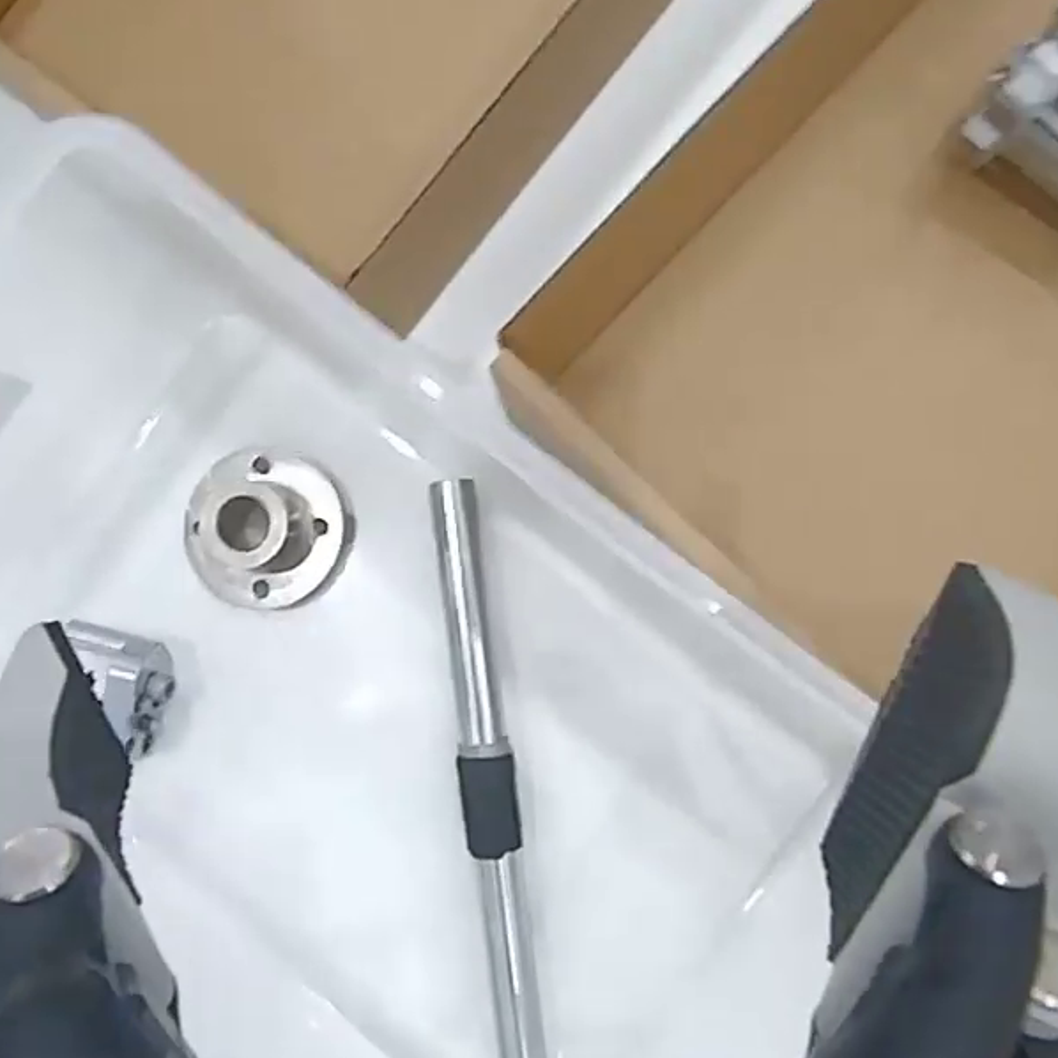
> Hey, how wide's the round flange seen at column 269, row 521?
around 0.054 meters
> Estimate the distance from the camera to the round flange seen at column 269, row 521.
around 0.289 meters
